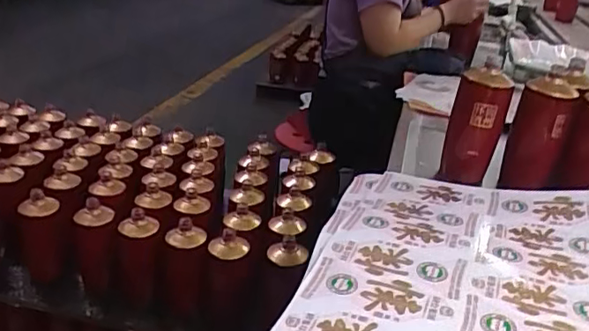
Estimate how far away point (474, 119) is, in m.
0.871
